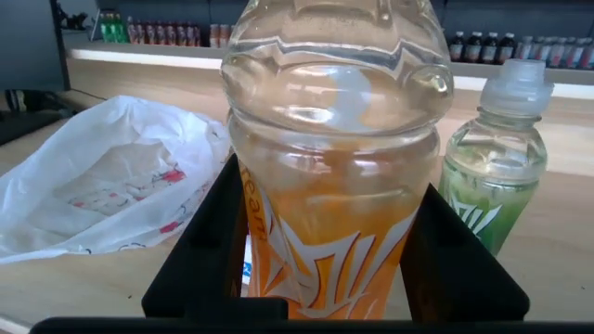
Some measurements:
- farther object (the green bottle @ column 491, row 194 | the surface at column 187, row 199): surface at column 187, row 199
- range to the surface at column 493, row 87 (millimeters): 223
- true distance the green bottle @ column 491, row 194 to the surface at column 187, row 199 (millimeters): 346
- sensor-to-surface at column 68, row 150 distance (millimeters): 484
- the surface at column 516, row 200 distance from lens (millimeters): 226
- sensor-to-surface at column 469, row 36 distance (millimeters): 1734
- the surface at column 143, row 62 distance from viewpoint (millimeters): 623
